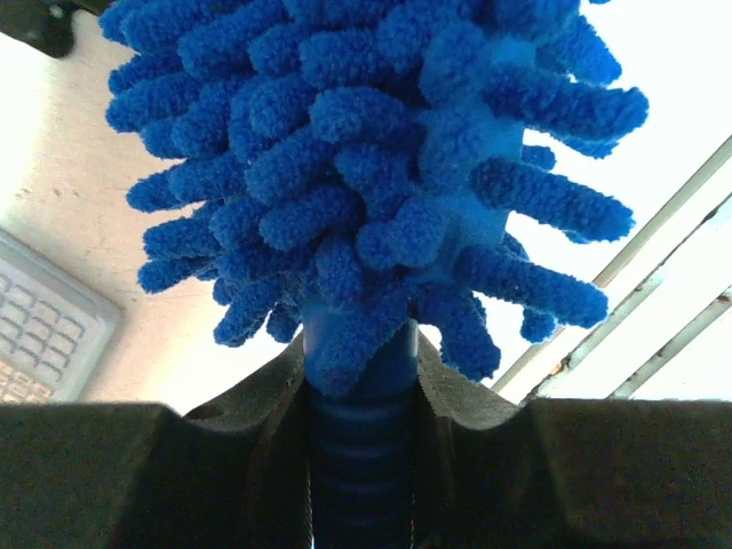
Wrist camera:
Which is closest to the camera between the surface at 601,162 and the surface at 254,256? The surface at 254,256
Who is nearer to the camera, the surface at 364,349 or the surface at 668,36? The surface at 364,349
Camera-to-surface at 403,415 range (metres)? Approximately 0.095 m
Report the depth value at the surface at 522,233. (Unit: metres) Approximately 0.189 m
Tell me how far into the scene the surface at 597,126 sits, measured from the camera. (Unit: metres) Approximately 0.063 m
